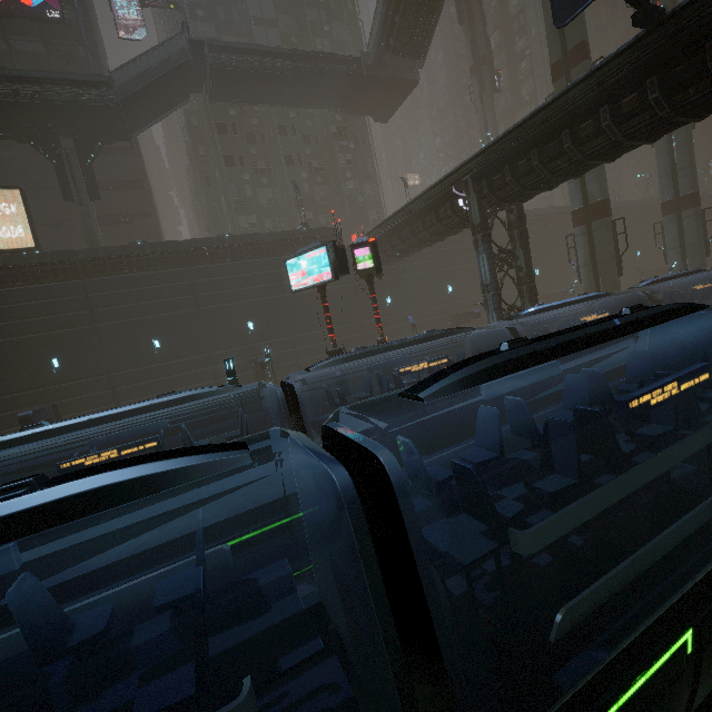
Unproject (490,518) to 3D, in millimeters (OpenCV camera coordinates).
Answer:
(1406, 1710, 3734)

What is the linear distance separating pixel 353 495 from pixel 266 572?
2.19 meters

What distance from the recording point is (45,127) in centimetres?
2394

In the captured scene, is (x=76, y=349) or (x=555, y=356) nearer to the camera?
(x=555, y=356)

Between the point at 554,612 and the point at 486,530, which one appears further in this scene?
the point at 554,612

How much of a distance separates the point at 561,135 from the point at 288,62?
24099 millimetres

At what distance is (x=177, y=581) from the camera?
3893 millimetres

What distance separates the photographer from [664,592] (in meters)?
4.16

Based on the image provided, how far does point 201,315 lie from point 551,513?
80.5 feet

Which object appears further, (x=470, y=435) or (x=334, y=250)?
(x=334, y=250)

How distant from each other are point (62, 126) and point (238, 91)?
12852mm

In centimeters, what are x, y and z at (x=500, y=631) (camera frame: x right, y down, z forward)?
(158, 302, 390)

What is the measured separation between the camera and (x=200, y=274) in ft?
80.3

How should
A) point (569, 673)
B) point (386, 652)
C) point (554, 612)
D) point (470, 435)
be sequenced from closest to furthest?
point (386, 652) → point (569, 673) → point (554, 612) → point (470, 435)

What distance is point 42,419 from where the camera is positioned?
19031mm

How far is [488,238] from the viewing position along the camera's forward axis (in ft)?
57.8

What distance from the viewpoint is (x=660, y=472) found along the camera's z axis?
4.45m

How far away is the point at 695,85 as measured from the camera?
9820 millimetres

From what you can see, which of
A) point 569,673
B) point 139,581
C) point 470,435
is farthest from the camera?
point 470,435

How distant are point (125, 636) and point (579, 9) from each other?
1598cm

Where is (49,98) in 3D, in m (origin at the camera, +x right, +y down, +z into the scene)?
(-18.86, -15.85, 21.91)

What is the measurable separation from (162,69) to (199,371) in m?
20.9

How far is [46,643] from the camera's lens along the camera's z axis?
3223mm
